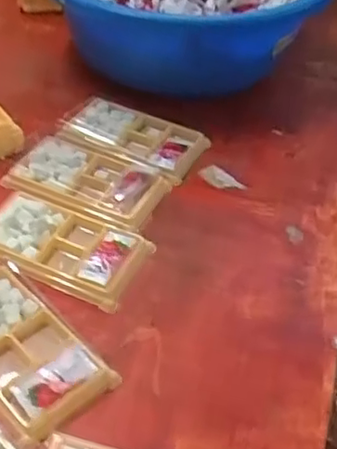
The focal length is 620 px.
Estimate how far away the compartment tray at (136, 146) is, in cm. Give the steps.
Endpoints: (69, 112), (194, 162)
True size ≈ 13.5 cm
Size in pixels = √((194 - 69)² + (162 - 112)²) = 135 px
Depth = focal length × true size / size in pixels = 620 × 13.5 / 135 = 62.0 cm
